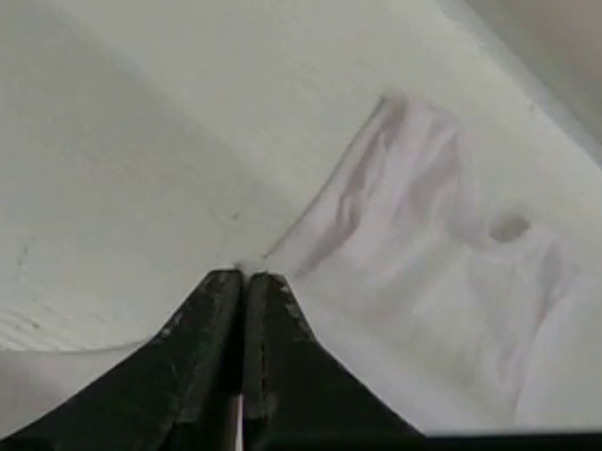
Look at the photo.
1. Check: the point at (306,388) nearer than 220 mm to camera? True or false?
True.
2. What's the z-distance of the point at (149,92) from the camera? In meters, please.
0.352 m.
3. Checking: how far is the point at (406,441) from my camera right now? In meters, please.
I'd say 0.034 m.
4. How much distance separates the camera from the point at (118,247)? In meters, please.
Roughly 0.335 m from the viewpoint.
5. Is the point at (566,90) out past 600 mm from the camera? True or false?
False.
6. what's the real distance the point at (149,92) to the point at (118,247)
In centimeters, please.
~6.7 cm
